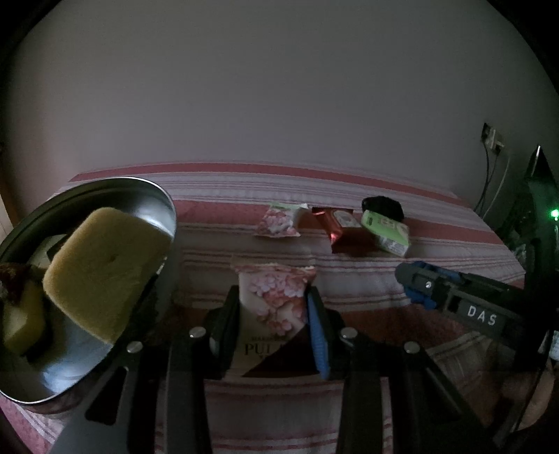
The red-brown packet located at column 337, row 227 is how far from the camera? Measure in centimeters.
around 22.4 cm
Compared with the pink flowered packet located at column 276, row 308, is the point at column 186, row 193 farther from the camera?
yes
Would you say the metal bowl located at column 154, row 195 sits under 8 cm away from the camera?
no
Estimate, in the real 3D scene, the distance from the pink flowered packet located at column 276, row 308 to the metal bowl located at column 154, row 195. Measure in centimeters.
around 16.4 cm
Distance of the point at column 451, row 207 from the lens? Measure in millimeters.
around 395 mm
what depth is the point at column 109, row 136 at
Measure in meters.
around 0.334 m
